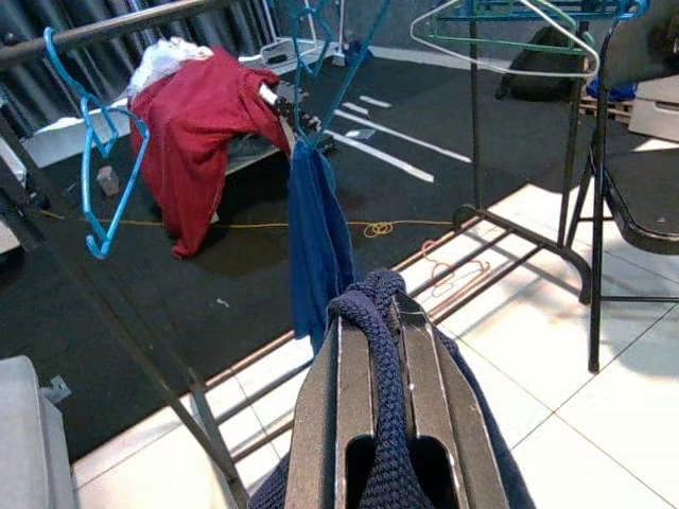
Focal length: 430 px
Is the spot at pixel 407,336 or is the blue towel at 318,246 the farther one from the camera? blue towel at 318,246
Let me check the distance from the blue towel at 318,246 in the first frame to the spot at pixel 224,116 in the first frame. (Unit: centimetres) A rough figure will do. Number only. 105
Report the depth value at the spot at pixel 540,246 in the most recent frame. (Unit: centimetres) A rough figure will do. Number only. 121
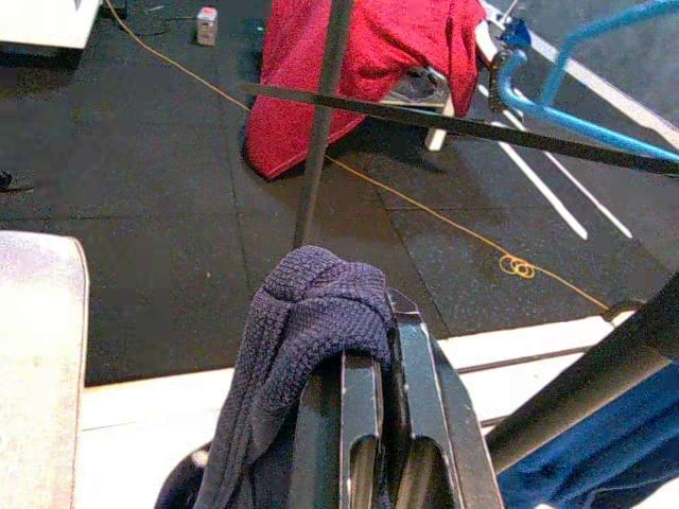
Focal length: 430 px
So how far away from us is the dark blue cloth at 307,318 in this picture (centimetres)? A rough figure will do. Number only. 8
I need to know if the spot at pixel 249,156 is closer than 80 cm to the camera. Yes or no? no
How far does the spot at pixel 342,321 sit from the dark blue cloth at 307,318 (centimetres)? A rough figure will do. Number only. 1
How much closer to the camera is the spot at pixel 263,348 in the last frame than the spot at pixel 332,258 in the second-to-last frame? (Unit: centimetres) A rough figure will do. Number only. 64
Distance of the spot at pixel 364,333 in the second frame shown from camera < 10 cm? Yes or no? yes
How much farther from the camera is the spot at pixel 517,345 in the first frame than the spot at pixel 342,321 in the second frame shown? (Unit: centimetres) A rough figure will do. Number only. 104
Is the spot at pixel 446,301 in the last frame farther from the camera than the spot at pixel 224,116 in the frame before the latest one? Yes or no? no
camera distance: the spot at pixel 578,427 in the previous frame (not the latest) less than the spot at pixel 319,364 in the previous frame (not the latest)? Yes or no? no
